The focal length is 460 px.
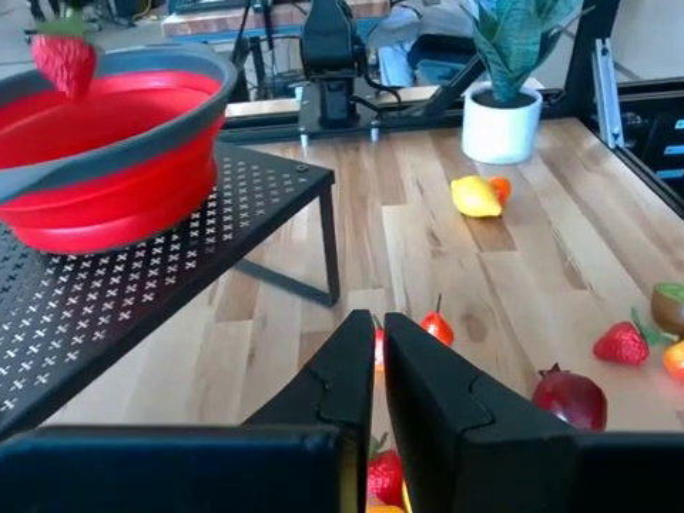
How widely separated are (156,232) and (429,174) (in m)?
0.417

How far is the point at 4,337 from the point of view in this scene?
239mm

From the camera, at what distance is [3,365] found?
0.224m

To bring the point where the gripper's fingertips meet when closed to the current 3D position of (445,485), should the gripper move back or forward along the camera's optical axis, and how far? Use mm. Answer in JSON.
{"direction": "back", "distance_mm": 45}

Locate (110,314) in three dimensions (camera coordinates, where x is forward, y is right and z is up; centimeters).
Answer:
(24.7, -12.5, -3.1)

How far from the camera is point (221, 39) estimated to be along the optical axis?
1.722 meters

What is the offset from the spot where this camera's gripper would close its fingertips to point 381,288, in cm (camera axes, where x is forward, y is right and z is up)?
(34.1, 2.9, -1.1)

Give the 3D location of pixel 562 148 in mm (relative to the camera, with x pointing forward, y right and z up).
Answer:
(647, 307, 150)

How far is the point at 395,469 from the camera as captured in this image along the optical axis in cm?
28.4

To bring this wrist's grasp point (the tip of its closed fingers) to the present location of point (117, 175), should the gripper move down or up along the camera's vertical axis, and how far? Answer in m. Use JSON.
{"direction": "up", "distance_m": 0.061}

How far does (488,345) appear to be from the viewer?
38.5 centimetres

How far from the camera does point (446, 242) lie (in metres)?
0.497

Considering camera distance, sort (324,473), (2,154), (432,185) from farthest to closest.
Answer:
(432,185) > (2,154) > (324,473)

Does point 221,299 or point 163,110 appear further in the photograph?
point 221,299

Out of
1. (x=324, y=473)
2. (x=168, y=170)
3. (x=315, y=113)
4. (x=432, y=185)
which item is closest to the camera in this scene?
(x=324, y=473)

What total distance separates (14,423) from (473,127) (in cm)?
58.8

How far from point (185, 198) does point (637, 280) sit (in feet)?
1.326

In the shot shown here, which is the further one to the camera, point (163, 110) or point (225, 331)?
point (225, 331)

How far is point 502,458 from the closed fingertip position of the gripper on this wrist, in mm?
62

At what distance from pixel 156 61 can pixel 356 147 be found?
380 millimetres

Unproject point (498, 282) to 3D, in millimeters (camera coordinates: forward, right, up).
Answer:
(443, 149, -25)

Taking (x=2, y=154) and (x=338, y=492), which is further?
(x=2, y=154)

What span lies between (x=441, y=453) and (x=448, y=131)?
0.707 metres

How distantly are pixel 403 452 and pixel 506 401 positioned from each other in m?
0.030

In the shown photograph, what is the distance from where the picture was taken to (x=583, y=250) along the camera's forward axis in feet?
1.543

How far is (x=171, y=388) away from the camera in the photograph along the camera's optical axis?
1.232ft

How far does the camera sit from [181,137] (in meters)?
0.248
